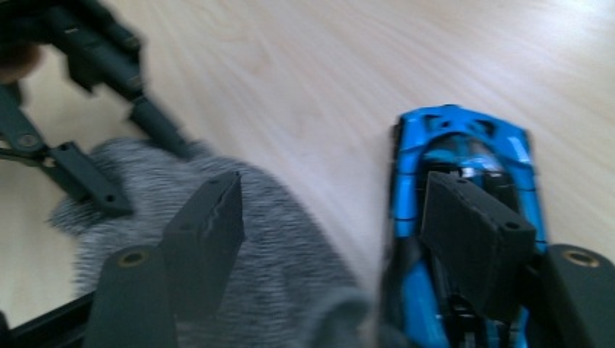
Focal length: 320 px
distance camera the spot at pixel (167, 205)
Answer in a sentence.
It's about 5.2 in away.
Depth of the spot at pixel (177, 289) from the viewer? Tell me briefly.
2.6 in or so.
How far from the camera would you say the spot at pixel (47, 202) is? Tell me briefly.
Roughly 7.4 in from the viewpoint.
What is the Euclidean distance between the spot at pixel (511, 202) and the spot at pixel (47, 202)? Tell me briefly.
About 9.8 in.
